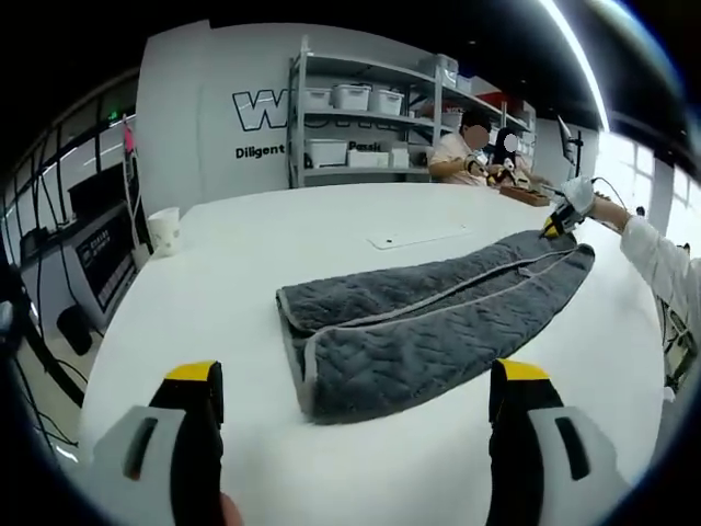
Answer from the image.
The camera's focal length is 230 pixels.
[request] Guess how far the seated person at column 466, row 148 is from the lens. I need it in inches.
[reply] About 50.8 in.
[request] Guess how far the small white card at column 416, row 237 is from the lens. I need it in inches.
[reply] About 17.7 in.
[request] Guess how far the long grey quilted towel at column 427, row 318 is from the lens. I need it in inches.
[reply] About 9.1 in.
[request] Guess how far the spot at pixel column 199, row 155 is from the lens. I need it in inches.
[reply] About 70.1 in.
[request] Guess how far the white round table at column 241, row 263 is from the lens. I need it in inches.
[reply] About 13.5 in.
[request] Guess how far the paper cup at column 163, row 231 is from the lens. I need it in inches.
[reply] About 13.0 in.
